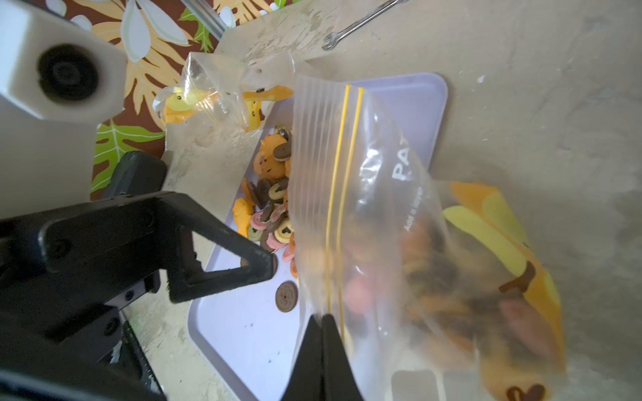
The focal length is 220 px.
how far apart point (104, 323) and the tray at (243, 333)

7.6 in

Range to the tray at (243, 333)?

11.0 in

Given point (544, 264) and point (461, 41), return the one closer to the camera.

Point (544, 264)

Estimate the true distance between point (544, 264) and point (187, 259).

9.8 in

How far is point (104, 323) from where the picture was taken?

4.4 in

distance camera point (187, 259)

5.7 in

